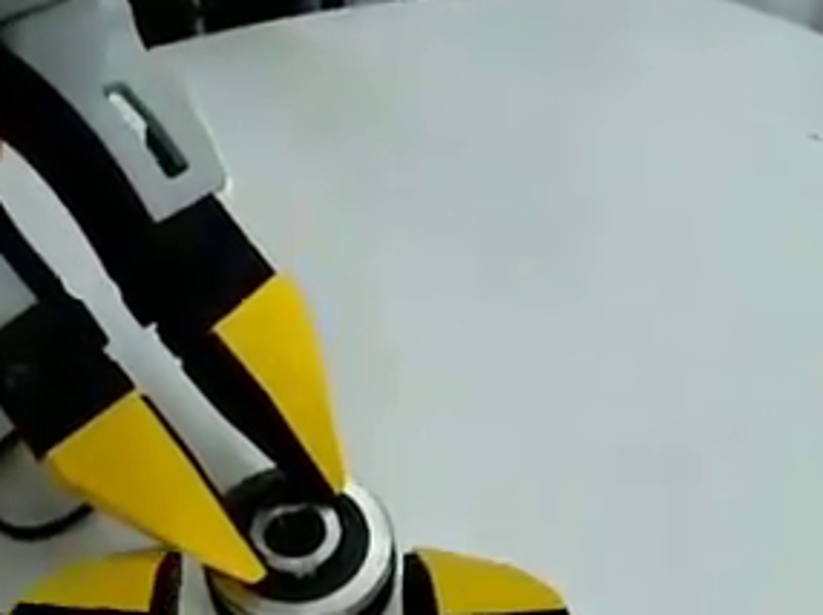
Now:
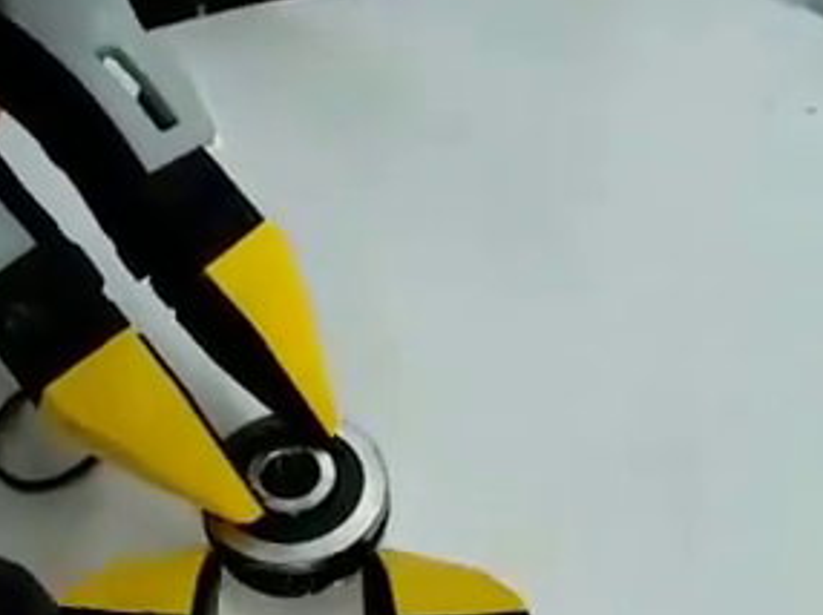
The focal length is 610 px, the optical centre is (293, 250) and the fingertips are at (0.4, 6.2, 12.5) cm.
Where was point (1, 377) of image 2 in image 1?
out of view
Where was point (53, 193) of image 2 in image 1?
[55, 242]
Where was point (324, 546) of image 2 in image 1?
[329, 605]
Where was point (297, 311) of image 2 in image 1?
[307, 367]
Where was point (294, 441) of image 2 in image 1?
[300, 497]
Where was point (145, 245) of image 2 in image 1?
[151, 294]
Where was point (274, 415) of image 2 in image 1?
[278, 467]
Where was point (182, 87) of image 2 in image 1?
[191, 128]
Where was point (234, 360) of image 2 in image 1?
[239, 413]
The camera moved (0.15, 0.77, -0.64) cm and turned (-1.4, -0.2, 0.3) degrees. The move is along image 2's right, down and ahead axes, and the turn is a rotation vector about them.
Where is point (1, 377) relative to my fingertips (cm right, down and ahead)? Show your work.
Same point in image 1: out of view, so can't triangulate
Estimated depth ≈ 18.4 cm
Right of the camera ≈ -9.7 cm
Down from the camera ≈ 4.3 cm
Offset = (right, down, depth) - fingertips = (-9.7, 4.3, 18.4) - (0.4, 6.2, 12.5) = (-10.1, -1.9, 5.9) cm
Is that point where the fingertips would close? no
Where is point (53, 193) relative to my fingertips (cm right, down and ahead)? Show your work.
Same point in image 1: (55, 242)
Lens distortion: too large to triangulate
Estimated depth ≈ 28.8 cm
Right of the camera ≈ -12.0 cm
Down from the camera ≈ -2.8 cm
Offset = (right, down, depth) - fingertips = (-12.0, -2.8, 28.8) - (0.4, 6.2, 12.5) = (-12.4, -9.0, 16.3) cm
Is that point where the fingertips would close? no
